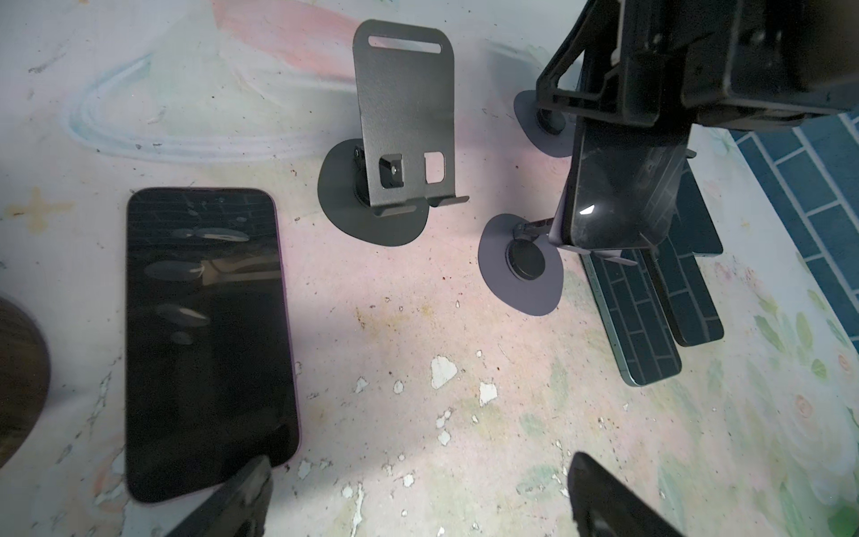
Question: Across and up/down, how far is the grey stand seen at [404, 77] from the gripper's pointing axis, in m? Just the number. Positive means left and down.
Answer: 0.005, -0.111

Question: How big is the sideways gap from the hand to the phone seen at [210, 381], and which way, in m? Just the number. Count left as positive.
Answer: 0.101

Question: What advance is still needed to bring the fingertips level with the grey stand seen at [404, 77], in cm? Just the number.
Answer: 12.3

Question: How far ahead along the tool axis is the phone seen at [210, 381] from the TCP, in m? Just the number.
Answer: 0.056

